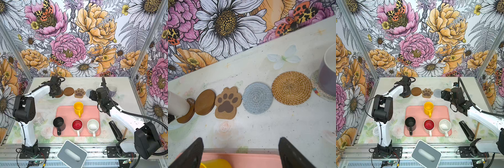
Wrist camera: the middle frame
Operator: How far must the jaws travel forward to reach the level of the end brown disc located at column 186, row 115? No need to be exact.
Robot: 26 centimetres
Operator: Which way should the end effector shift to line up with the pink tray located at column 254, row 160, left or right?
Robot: Right
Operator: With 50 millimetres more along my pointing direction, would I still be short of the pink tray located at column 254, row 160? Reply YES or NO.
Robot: YES
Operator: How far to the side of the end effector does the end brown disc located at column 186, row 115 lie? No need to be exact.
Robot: Left by 24 centimetres
